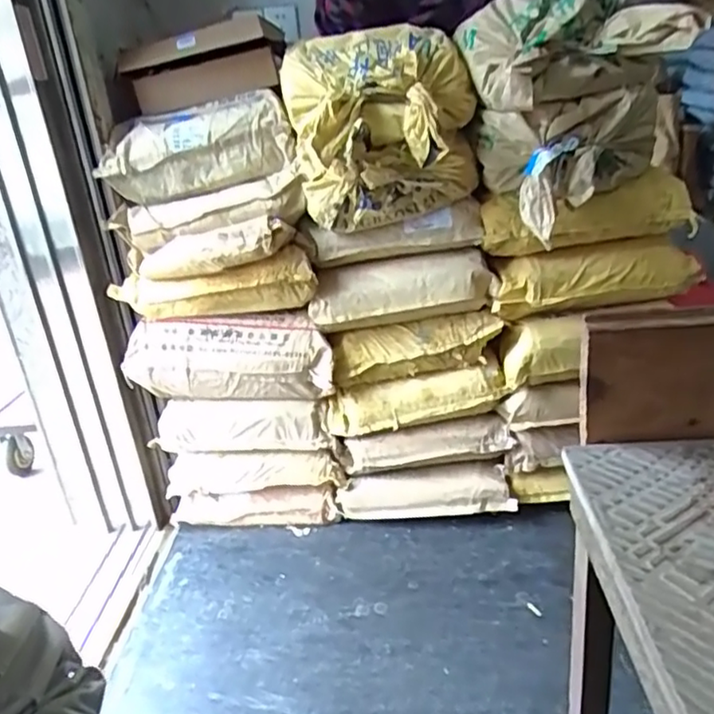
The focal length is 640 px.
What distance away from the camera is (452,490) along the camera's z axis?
150.4 cm

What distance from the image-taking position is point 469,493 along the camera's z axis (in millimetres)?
1497

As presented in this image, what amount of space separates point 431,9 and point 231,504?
118.8cm

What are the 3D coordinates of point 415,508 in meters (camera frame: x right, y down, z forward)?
(0.140, 0.360, 1.523)

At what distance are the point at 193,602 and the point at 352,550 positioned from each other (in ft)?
1.214

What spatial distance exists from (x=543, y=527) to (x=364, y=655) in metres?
0.528

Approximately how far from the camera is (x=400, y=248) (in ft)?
4.488

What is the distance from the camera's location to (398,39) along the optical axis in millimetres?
1178

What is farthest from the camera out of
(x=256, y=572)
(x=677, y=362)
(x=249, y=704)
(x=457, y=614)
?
(x=256, y=572)

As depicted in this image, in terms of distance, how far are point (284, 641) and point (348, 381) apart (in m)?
0.558

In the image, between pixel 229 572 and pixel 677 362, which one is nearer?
pixel 677 362

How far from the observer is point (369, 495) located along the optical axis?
1.527 m

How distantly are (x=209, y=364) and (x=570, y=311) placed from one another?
801mm

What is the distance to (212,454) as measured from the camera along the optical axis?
149.0 cm

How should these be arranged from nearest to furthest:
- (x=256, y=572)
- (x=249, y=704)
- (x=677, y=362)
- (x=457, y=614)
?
(x=677, y=362) < (x=249, y=704) < (x=457, y=614) < (x=256, y=572)

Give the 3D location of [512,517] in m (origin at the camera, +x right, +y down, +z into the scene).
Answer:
(0.372, 0.383, 1.524)

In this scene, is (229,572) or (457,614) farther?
(229,572)

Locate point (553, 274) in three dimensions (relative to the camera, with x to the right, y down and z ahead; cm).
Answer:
(41.8, -17.6, 136.0)

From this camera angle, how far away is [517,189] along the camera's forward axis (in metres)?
1.324

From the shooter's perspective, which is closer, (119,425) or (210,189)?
(210,189)

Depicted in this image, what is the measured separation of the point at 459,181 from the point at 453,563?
0.827 meters

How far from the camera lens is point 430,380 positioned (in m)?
1.454

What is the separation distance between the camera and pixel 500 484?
148.7 centimetres
